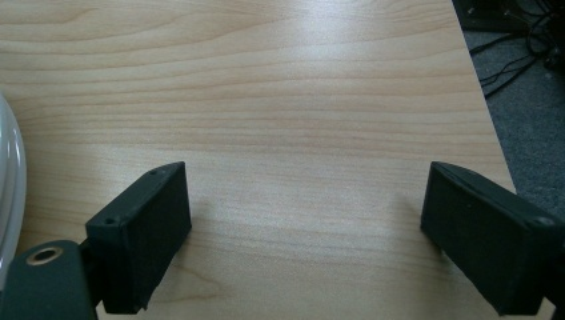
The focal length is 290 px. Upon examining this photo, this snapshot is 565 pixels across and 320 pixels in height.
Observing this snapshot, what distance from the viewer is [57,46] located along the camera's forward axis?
146 mm

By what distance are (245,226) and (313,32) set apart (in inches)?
4.14

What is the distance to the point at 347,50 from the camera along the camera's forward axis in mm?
143

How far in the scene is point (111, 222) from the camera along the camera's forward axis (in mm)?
61

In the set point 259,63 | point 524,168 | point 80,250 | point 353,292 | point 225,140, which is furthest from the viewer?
point 524,168

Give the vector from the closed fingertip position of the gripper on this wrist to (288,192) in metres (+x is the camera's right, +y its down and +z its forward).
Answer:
(-0.006, 0.006, -0.005)

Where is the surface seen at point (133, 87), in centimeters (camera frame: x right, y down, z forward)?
(-6.8, -3.3, 13.2)

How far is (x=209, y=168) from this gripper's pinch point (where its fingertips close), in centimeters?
3.7

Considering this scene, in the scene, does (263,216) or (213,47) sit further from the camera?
(213,47)

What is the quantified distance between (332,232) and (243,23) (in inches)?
4.61

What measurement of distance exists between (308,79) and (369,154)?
4.6cm

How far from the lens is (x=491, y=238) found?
0.064 m

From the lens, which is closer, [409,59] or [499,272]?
[499,272]

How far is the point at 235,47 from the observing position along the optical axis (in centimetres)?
14.5

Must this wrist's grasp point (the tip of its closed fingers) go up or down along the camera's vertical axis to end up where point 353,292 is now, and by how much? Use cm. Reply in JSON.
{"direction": "down", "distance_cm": 3.6}

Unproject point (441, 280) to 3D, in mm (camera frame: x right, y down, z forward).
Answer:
(52, 39, 93)

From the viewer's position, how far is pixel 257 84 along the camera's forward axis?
0.436 ft

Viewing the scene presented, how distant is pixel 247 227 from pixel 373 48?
10.6 centimetres

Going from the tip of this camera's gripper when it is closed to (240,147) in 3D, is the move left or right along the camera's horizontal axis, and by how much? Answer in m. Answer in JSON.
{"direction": "left", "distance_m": 0.026}

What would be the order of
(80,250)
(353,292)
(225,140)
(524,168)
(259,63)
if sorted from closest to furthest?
(80,250), (353,292), (225,140), (259,63), (524,168)

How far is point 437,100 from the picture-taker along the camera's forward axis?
128 mm

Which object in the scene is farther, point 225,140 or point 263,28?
point 263,28

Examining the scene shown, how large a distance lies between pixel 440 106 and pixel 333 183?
2.43 inches

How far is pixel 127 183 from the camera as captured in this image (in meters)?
0.110

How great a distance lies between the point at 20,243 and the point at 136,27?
0.113 m

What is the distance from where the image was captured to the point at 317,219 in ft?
0.338

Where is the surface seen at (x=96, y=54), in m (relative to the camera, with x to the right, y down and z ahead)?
(-0.092, -0.053, 0.143)
